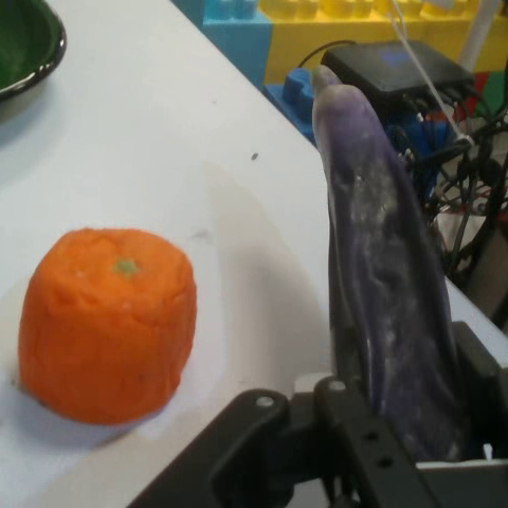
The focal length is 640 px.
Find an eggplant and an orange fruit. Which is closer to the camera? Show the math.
Eggplant: at (385, 286), depth ≈ 17.0 cm
Orange fruit: at (110, 322), depth ≈ 20.0 cm
Compare the depths: 17.0 < 20.0
Answer: eggplant
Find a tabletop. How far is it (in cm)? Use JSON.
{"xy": [159, 138], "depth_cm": 37.5}
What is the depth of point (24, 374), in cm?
21.6
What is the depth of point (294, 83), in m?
0.982
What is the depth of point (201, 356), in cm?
25.6
